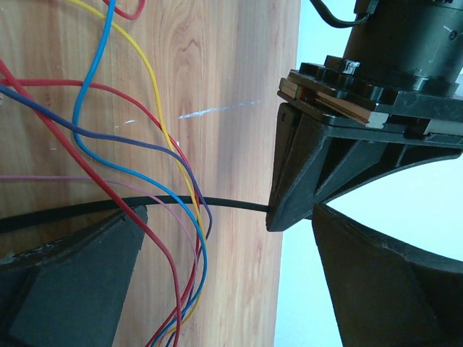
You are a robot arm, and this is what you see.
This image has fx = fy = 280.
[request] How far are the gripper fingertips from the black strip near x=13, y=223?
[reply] 8.6 cm
